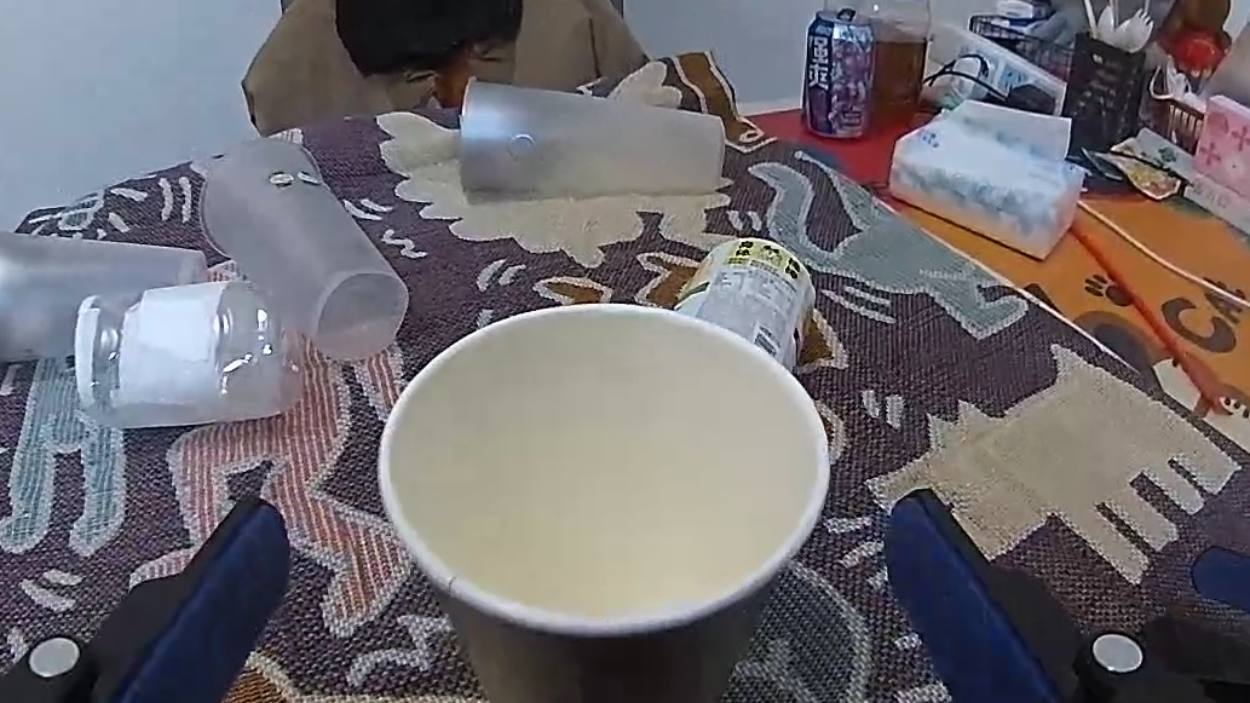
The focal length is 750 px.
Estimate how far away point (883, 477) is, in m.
0.30
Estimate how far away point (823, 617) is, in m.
0.25
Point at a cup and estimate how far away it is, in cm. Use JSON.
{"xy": [520, 139], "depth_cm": 51.3}
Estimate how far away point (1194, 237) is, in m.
0.51
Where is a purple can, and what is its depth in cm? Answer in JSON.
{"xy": [836, 107], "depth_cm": 64.4}
